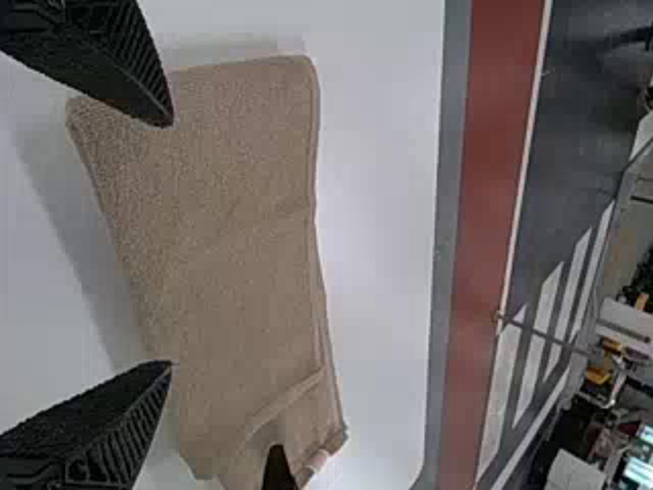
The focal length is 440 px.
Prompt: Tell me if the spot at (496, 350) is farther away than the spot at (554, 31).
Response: yes

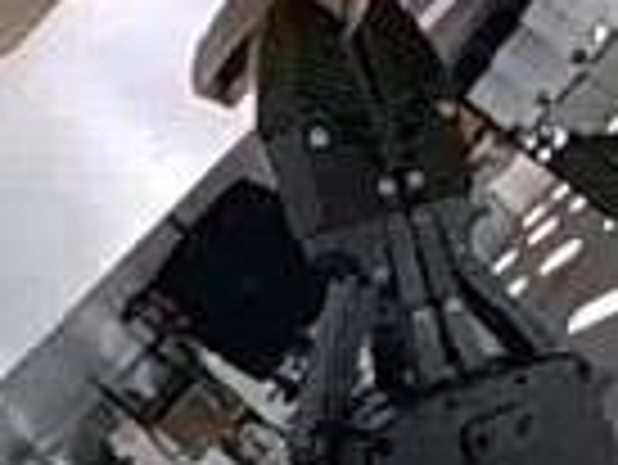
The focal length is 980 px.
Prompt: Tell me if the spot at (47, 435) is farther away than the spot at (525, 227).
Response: no

